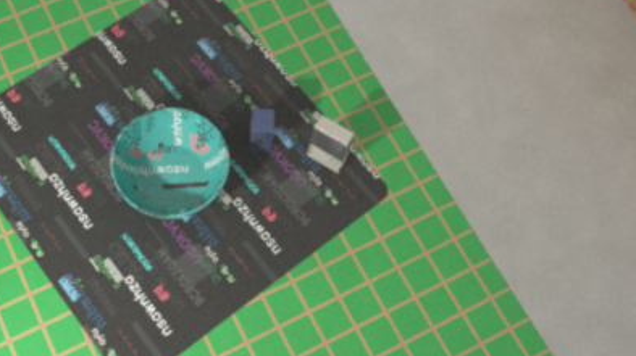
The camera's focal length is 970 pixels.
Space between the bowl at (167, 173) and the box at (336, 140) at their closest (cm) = 10.1cm
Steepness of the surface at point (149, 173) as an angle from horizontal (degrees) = 0 degrees
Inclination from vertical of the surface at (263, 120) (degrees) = 90 degrees
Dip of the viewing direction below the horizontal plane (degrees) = 67 degrees
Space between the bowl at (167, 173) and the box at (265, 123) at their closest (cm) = 3.5cm
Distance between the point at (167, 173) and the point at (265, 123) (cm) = 13.5cm
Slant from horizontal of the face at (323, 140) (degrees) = 89 degrees
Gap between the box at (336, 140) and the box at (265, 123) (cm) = 4.5cm
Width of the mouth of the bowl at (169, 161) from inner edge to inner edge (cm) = 13.2cm
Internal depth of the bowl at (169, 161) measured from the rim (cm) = 5.2cm
